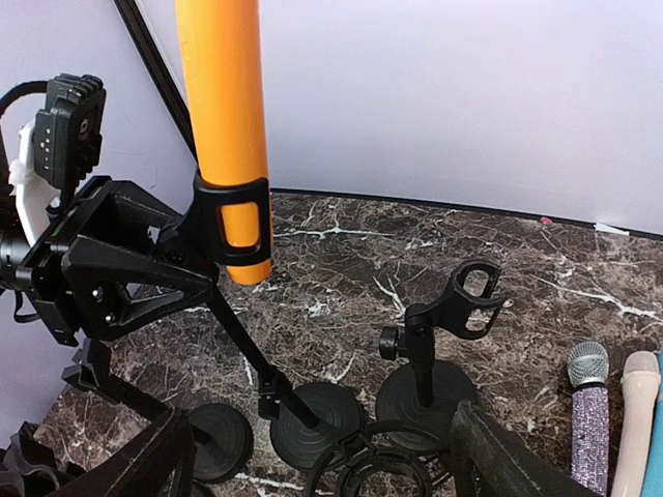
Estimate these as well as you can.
Question: Which of the freed orange microphone seen at (220, 35) or the purple microphone seen at (587, 367) has the larger y coordinate if y increases downward in the image?
Answer: The purple microphone

Question: If a cloth were dragged sideways across the view toward the left, which would be the final one it met, the purple microphone seen at (587, 367) or the freed orange microphone seen at (220, 35)?
Answer: The freed orange microphone

Question: If this photo were printed and then turned round through a half circle, which side would the purple microphone seen at (587, 367) be on, left or right?
Answer: Left

Question: To reach the freed orange microphone seen at (220, 35) from the image centre, should the gripper move towards or away from the image's left edge?
Answer: Towards

Question: Switching sharp focus from the freed orange microphone seen at (220, 35) to the purple microphone seen at (587, 367), should the focus distance move nearer or farther?
Answer: Farther

